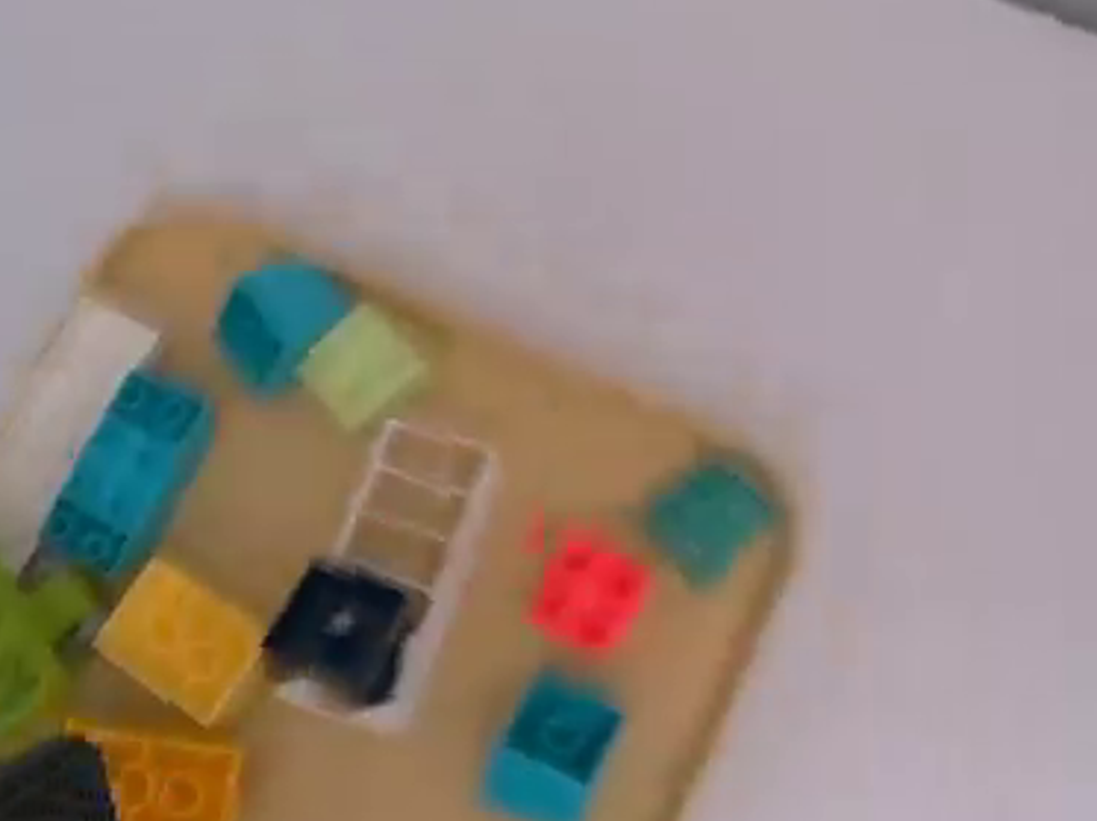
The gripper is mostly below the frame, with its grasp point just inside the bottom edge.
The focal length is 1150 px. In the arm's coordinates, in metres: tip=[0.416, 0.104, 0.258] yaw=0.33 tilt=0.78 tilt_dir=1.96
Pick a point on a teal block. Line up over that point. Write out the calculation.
Teal block: pixel (554, 751)
Where the gripper would land: (725, 769)
Offset right in the picture: about -0.051 m
Offset up in the picture: about 0.005 m
Picture right, in the arm's axes = (cos(yaw), sin(yaw)) = (cos(0.33), sin(0.33)) = (0.946, 0.324)
Picture up, in the arm's axes = (-sin(yaw), cos(yaw)) = (-0.324, 0.946)
Move = offset right * picture right + offset up * picture up = -0.051 * (0.946, 0.324) + 0.005 * (-0.324, 0.946) = (-0.050, -0.012) m
Goal = tip + move = (0.416, 0.104) + (-0.050, -0.012) = (0.366, 0.092) m
Distance to move = sqrt((-0.050)^2 + (-0.012)^2) = 0.051 m
Already lined up (within 0.02 m)? 0.051 >= 0.02, so no
